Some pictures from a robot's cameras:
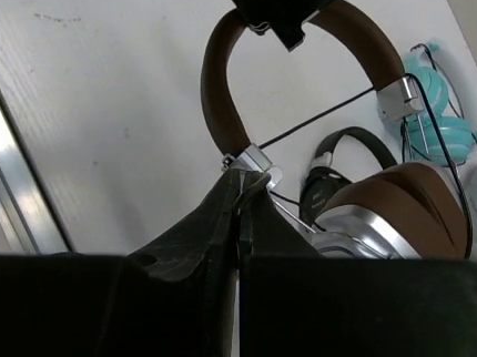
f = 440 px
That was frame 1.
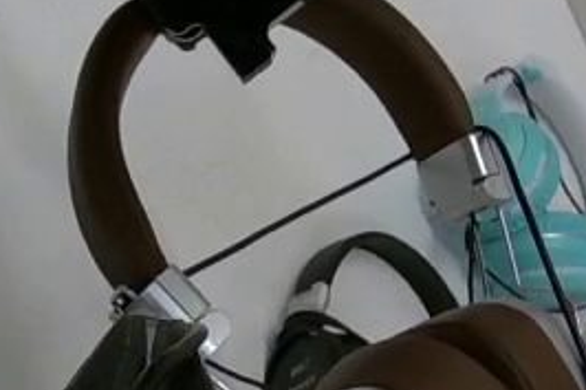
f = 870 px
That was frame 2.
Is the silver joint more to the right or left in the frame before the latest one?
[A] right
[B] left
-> A
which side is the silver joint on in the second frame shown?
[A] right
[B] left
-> A
